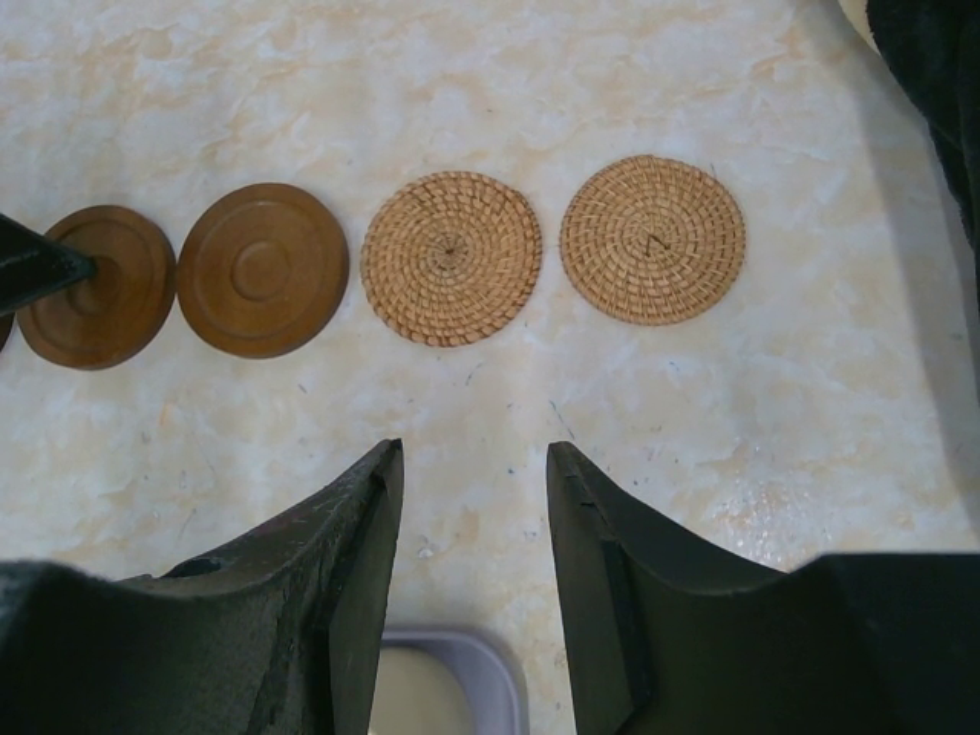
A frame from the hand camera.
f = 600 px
[request] To pick up the tan coaster at (651, 228), how wide is it across?
[reply] 97 mm
[request] The tan coaster at (651, 228) and the wooden coaster at (264, 267): distance?
[reply] 229 mm
